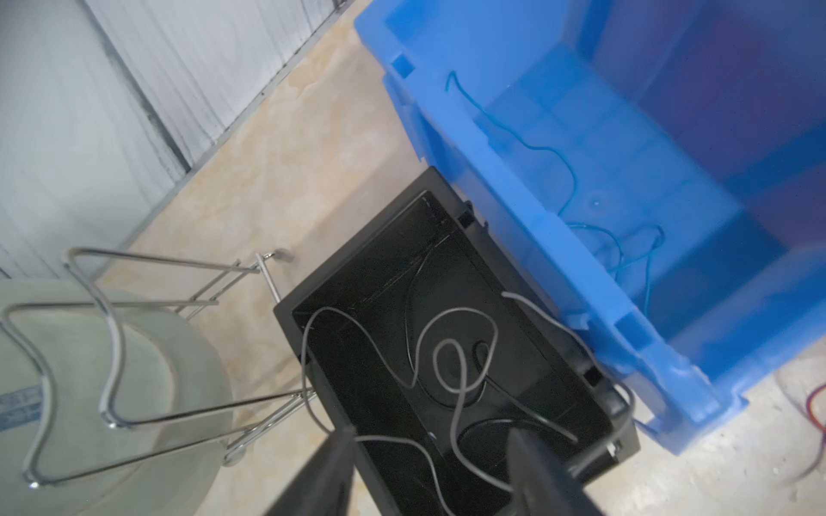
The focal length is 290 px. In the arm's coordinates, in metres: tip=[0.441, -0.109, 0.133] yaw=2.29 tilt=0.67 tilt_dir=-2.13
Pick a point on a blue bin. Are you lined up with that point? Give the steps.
Blue bin: pixel (672, 95)
Spot straight below the gripper: (460, 376)
Gap right in the picture ≈ 0.135 m
Gap up in the picture ≈ 0.160 m
Picture right, in the arm's axes = (cos(yaw), sin(yaw)) = (cos(2.29), sin(2.29)) = (-0.659, 0.752)
Picture up, in the arm's axes = (-sin(yaw), cos(yaw)) = (-0.752, -0.659)
Move = gap right * picture right + gap up * picture up = 0.135 * (-0.659, 0.752) + 0.160 * (-0.752, -0.659) = (-0.209, -0.004) m
Goal = tip + move = (0.441, -0.109) + (-0.209, -0.004) = (0.232, -0.113) m
Length of the move = sqrt((-0.209)^2 + (-0.004)^2) = 0.209 m
Lined up (within 0.02 m)? 0.209 >= 0.02, so no
